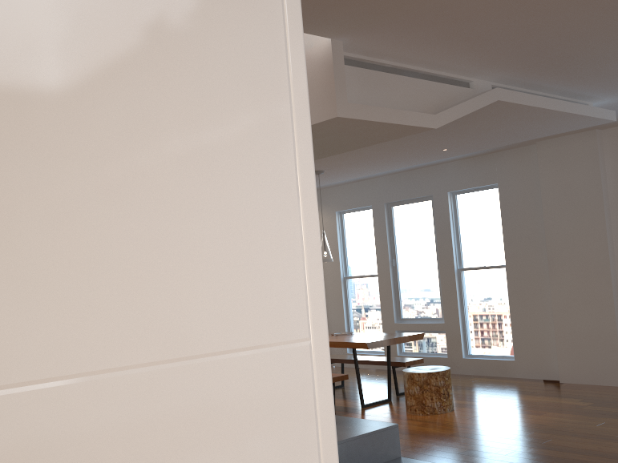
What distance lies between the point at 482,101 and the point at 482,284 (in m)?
4.42

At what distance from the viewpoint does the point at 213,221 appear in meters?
0.79

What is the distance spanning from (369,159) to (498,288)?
2.71 meters

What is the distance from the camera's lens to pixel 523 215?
8.41 meters

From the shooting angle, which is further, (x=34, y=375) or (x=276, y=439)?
(x=276, y=439)

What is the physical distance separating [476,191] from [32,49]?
28.4 feet

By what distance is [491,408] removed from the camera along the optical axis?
683 centimetres

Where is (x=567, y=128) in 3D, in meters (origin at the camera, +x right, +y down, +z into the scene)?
(2.30, -0.91, 6.42)

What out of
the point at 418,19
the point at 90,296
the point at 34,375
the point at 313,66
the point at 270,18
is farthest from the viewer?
the point at 313,66

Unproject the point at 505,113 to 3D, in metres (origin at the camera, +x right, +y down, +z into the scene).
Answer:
(1.50, -0.90, 5.52)

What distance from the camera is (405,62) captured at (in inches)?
179

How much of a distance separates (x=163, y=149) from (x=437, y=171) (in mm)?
8780

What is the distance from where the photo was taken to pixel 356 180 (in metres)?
10.2

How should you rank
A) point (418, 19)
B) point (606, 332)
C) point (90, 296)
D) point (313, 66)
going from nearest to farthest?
point (90, 296)
point (418, 19)
point (313, 66)
point (606, 332)

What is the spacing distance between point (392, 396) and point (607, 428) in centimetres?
256

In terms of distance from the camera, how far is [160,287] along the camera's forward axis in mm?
739

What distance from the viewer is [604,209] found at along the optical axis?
759 centimetres

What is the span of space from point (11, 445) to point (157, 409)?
149 millimetres

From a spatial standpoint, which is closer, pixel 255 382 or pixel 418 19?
pixel 255 382

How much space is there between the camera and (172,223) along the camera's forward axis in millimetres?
757

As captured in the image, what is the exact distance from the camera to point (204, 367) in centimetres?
77

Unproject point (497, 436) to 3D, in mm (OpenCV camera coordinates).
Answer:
(1505, 1646, 5729)

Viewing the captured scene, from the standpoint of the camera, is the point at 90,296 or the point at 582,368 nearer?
the point at 90,296
